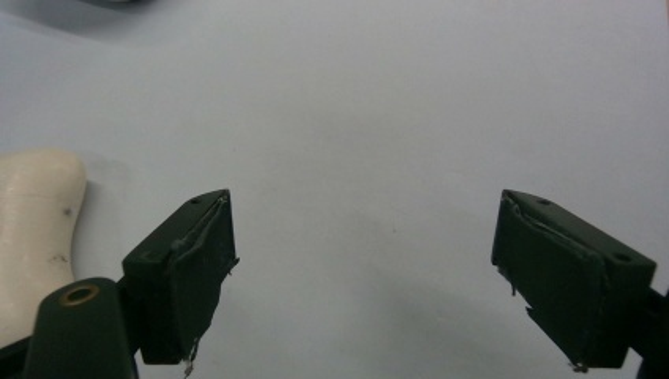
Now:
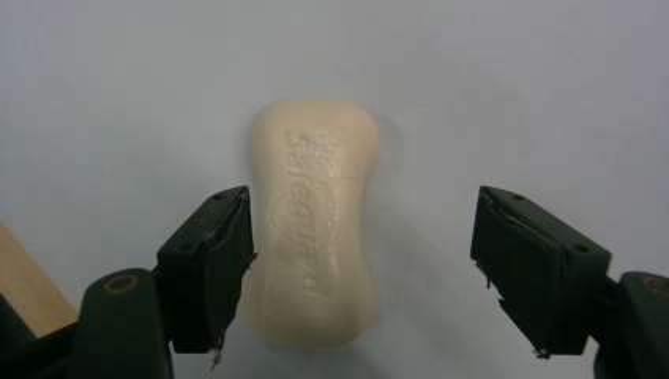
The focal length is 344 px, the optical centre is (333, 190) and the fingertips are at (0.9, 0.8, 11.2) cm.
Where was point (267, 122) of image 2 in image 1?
out of view
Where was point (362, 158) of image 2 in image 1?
[46, 179]
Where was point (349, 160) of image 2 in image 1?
[26, 181]
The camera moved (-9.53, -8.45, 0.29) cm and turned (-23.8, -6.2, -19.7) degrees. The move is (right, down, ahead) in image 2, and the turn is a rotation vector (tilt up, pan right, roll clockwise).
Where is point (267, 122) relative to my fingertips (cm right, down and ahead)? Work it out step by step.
In image 1: out of view, so can't triangulate
Depth by eye ≈ 12.4 cm
Right of the camera = (x - centre x) · depth / focal length = (267 - 333) · 12.4 / 344 = -2.4 cm
Down from the camera = (y - centre y) · depth / focal length = (122 - 190) · 12.4 / 344 = -2.5 cm
From the fingertips = (right, down, depth) - fingertips = (-2.4, -2.5, 12.4) - (0.9, 0.8, 11.2) = (-3.3, -3.3, 1.2) cm
Is that point where the fingertips would close? no
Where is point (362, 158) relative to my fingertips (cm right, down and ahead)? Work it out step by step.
In image 1: (46, 179)
Lens distortion: small
Without the rotation = (46, 179) rotated by (23.8, 6.2, 19.7) degrees = (110, -69)
Shift in x = 110 - 362 = -252 px
Pixels from centre = 110 - 333 = -223 px
Depth = (focal length · move right - pixels from centre · move ahead) / shift = (344 · (-9.53) - (-223) · 0.29) / (-252) = (-3278.32 - (-64.67)) / (-252) = -3213.65 / (-252) = 12.8 cm
Right of the camera = (x - centre x) · depth / focal length = (362 - 333) · 12.8 / 344 = 1.1 cm
Down from the camera = (y - centre y) · depth / focal length = (158 - 190) · 12.8 / 344 = -1.2 cm
From the fingertips = (right, down, depth) - fingertips = (1.1, -1.2, 12.8) - (0.9, 0.8, 11.2) = (0.2, -2.0, 1.6) cm
Is that point where the fingertips would close? no
